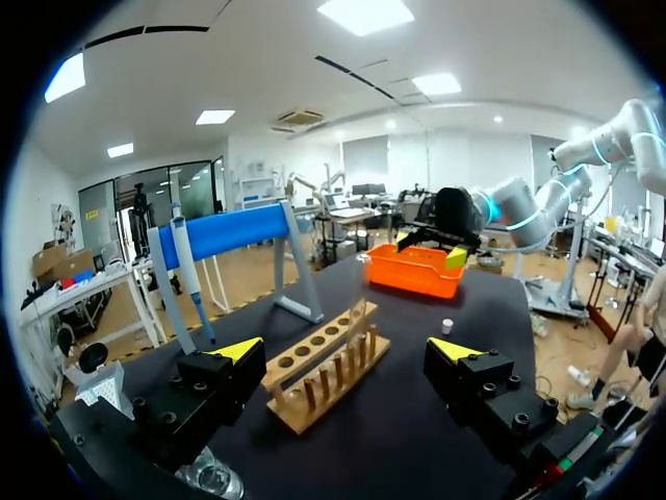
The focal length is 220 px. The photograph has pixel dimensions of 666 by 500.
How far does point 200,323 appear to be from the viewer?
1.76m

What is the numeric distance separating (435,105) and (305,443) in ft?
13.89

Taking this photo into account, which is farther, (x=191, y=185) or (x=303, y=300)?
(x=191, y=185)

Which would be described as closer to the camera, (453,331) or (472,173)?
(453,331)

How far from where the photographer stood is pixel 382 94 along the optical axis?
8.928ft

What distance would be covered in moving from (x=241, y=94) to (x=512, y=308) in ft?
11.70

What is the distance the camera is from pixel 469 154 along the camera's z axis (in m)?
4.04

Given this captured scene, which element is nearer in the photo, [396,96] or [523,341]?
[523,341]

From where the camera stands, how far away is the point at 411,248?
707 mm

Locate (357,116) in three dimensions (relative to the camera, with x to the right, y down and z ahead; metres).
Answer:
(0.267, -2.897, 3.746)

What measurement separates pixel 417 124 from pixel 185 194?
19.181ft

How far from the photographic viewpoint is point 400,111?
10.882 ft

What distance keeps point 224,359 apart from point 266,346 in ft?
1.24

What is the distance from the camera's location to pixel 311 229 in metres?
5.48

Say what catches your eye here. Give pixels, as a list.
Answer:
- rack (324, 364)

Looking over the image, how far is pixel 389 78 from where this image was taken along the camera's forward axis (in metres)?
2.19

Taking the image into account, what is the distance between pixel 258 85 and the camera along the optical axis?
208.4 centimetres

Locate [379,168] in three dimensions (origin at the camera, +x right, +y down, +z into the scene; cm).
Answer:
(95.4, -250.7, 557.9)
